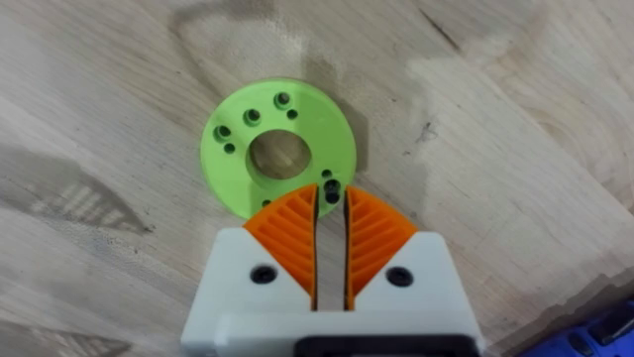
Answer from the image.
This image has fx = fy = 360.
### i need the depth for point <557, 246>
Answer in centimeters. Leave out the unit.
25.8

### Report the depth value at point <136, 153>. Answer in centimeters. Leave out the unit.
21.9

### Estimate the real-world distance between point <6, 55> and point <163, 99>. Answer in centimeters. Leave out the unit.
8.4

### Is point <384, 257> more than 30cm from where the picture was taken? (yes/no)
No

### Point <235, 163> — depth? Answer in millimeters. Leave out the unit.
204

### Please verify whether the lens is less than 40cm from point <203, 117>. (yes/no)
Yes

